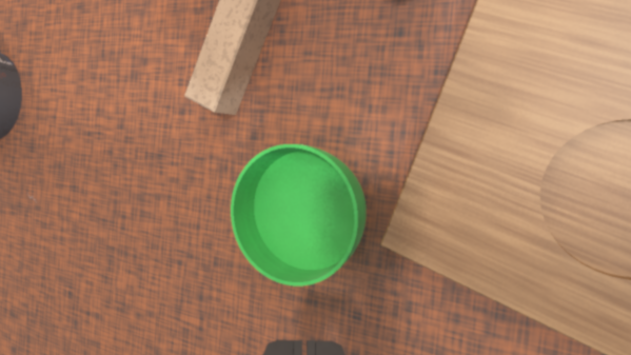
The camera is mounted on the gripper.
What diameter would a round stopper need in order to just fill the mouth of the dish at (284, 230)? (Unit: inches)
~2.0 inches
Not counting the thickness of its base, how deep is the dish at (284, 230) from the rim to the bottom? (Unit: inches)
~0.5 inches
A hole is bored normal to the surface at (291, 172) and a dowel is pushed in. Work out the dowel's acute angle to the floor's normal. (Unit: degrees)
~0 deg
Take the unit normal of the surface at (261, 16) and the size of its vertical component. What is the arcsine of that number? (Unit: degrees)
~0 deg
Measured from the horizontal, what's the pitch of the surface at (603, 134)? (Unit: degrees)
~0 deg
